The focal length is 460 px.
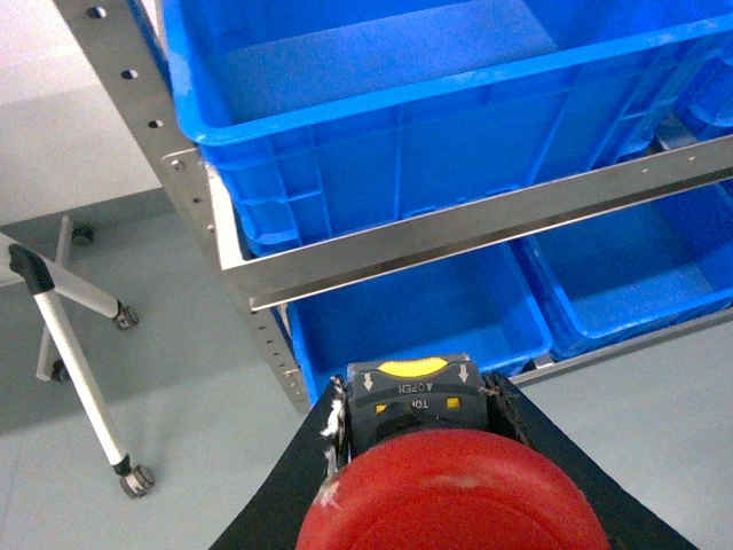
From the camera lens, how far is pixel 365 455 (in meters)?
0.068

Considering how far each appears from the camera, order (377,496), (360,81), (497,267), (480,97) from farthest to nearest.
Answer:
(497,267) → (360,81) → (480,97) → (377,496)

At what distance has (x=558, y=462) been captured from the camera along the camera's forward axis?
70mm

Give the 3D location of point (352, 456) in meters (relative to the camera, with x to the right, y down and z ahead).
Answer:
(-0.004, 0.030, 0.082)

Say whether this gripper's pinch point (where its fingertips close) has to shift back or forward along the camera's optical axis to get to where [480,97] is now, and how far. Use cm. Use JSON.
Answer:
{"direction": "forward", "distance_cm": 22.9}

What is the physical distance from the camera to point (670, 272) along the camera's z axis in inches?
39.40

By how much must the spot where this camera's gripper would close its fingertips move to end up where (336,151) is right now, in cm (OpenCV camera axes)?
(-3.9, -12.2, 23.7)

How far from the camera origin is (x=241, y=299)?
468mm

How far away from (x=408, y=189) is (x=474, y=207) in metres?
0.079

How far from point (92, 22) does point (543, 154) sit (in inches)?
15.02

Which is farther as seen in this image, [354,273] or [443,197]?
[354,273]

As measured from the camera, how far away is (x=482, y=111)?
34.3 cm

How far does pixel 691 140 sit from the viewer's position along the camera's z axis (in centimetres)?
47.6

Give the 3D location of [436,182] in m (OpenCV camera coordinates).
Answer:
(0.052, -0.093, 0.409)

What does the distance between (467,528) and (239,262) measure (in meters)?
0.384

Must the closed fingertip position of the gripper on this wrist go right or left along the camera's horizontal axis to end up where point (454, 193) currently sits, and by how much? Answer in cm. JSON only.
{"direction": "right", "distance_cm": 6.3}

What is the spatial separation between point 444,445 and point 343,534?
0.018 meters

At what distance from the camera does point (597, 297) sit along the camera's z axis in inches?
38.46

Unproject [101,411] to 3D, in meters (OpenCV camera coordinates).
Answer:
(-0.563, 0.252, 0.940)

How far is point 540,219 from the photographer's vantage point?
509mm

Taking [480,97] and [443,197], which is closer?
[480,97]

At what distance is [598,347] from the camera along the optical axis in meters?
0.920

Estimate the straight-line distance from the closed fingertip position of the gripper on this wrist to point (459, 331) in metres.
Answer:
0.853

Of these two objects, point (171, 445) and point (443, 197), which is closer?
point (443, 197)

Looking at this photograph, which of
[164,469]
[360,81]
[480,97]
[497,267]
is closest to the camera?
[480,97]

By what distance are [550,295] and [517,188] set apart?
43.5 centimetres

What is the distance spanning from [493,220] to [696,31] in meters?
0.217
